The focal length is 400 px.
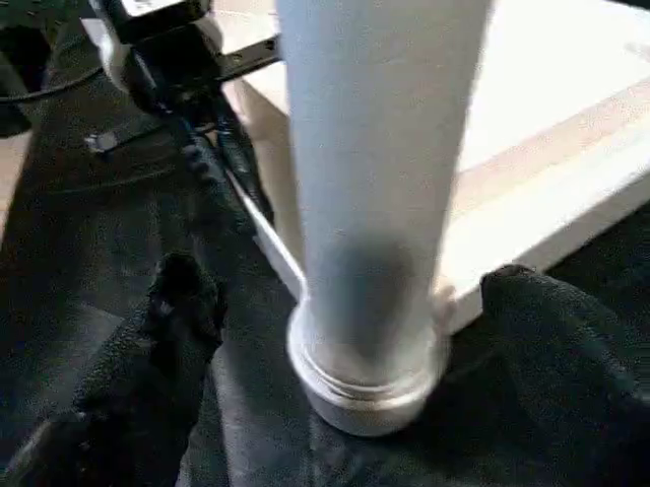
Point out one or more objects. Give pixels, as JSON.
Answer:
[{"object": "socket", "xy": [366, 391]}]

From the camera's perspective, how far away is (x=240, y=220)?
22.0cm
